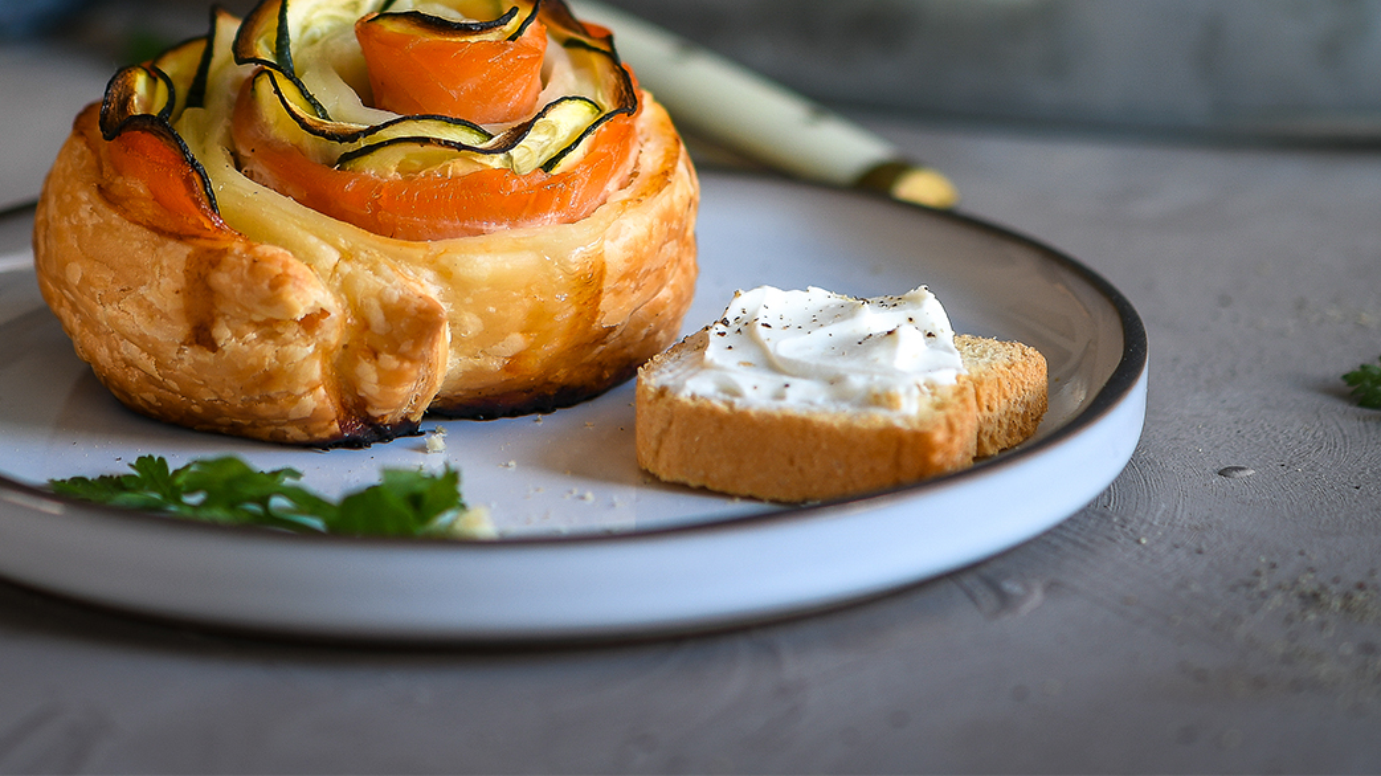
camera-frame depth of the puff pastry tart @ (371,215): 0.516 metres
